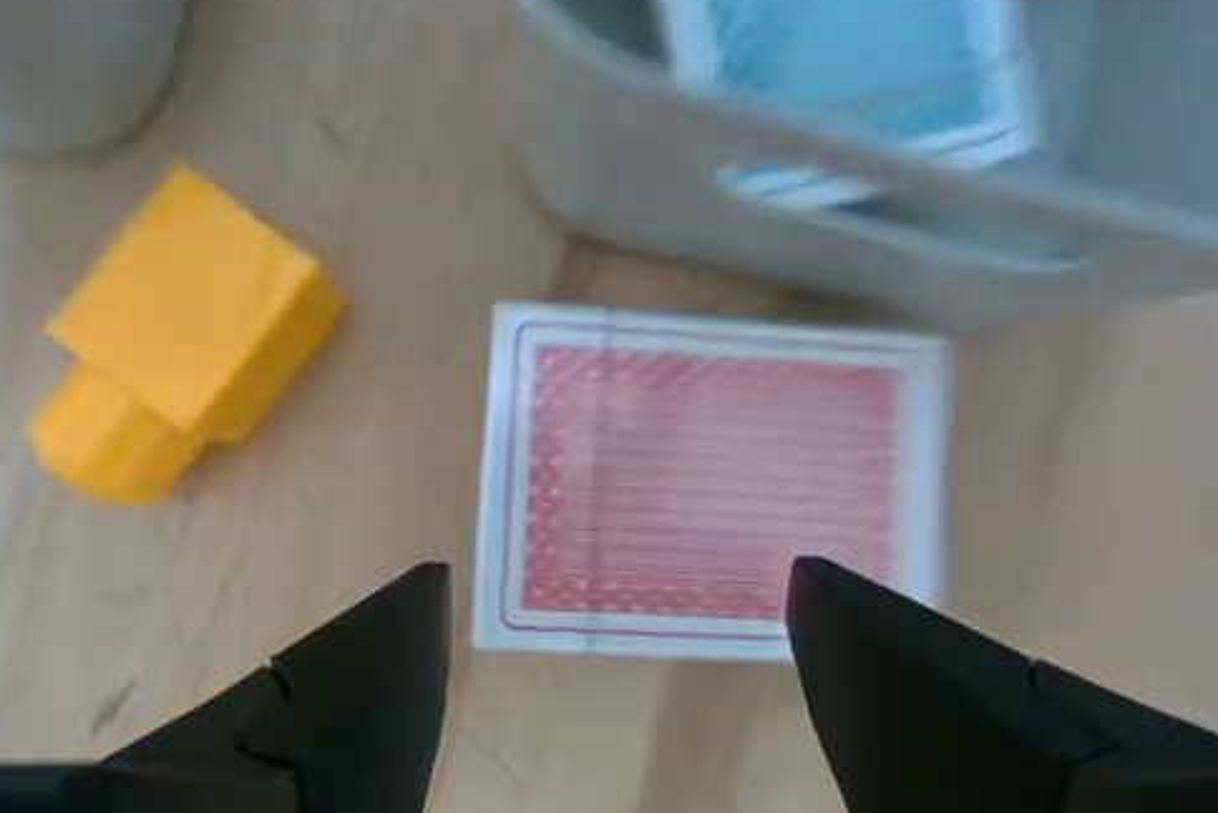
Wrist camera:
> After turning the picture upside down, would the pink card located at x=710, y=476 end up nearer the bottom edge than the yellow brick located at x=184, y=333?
no
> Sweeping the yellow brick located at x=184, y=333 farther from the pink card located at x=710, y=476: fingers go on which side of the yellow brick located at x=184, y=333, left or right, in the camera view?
right
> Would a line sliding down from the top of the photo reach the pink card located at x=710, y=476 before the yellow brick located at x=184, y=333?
no
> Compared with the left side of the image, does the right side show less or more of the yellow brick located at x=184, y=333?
less
